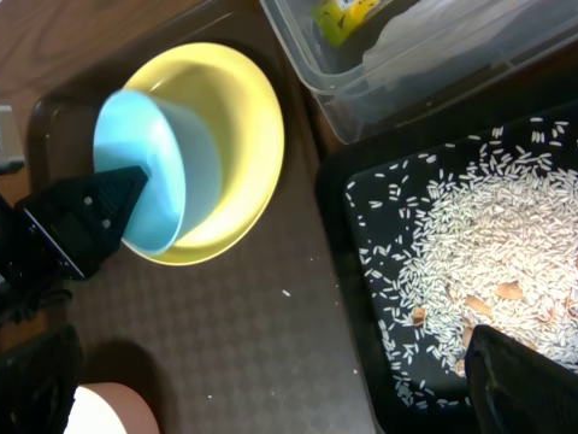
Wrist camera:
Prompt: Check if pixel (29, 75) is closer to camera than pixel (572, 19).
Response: no

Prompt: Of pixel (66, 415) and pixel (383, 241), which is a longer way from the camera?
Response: pixel (383, 241)

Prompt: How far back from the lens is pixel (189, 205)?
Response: about 27.8 cm

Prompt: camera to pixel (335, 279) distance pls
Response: about 27.3 cm

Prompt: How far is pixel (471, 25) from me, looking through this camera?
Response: about 22.0 cm

